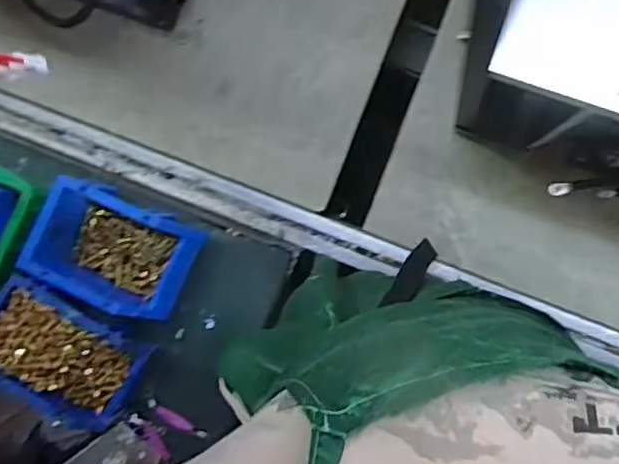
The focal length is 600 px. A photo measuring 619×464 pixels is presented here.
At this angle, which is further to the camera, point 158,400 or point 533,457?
point 158,400

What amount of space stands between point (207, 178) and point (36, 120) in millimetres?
223

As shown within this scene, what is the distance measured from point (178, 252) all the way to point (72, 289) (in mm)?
111

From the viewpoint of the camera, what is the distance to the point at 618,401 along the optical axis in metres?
0.251

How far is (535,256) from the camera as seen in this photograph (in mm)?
643

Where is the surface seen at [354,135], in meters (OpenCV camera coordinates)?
(0.055, -0.115, 0.706)

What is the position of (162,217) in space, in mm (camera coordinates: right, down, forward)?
(-150, -18, 670)

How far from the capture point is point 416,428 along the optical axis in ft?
0.819

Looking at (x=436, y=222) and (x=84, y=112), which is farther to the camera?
(x=84, y=112)

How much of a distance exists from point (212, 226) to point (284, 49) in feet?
0.739

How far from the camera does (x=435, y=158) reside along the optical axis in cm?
67.8

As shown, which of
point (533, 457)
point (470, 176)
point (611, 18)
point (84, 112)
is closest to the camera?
point (533, 457)

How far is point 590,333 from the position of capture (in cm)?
64.3

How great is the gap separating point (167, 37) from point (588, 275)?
1.863ft

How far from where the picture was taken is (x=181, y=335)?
72.2cm

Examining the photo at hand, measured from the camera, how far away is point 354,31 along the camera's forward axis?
0.698 meters

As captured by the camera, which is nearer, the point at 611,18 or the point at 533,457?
the point at 533,457

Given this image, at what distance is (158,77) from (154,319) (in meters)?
0.288

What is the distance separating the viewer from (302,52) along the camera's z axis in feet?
2.342

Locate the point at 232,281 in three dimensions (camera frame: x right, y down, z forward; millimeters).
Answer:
(-83, 54, 717)

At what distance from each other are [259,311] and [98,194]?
0.216 metres

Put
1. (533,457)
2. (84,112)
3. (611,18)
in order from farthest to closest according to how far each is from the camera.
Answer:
(84,112), (611,18), (533,457)

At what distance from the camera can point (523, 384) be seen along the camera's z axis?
0.856ft
